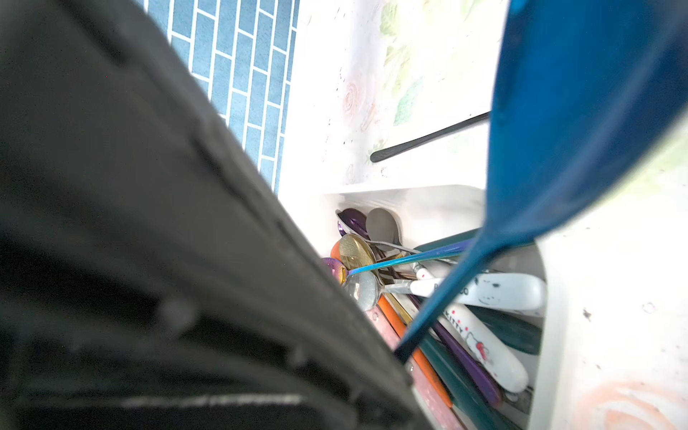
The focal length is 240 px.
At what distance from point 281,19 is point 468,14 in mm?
585

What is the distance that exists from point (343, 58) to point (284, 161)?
261 millimetres

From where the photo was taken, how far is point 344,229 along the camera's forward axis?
0.277 meters

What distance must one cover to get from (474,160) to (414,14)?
0.166m

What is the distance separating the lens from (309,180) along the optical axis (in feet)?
1.403

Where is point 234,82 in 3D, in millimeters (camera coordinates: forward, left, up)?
(558, 236, 316)

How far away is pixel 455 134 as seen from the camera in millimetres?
186

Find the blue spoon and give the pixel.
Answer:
(577, 112)

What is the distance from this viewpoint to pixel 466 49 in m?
0.185

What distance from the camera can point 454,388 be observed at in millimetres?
140

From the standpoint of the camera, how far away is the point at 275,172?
0.611 metres

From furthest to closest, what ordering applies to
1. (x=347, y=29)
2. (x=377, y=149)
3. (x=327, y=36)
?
(x=327, y=36) > (x=347, y=29) > (x=377, y=149)

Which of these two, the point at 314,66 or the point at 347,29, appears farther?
the point at 314,66

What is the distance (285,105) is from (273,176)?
0.172 meters

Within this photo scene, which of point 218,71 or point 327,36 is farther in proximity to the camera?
point 218,71

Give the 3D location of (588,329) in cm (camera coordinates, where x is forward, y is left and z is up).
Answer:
(11.6, -12.1, -4.5)

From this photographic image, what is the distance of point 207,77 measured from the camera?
21.00 inches

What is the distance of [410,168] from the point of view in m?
0.223
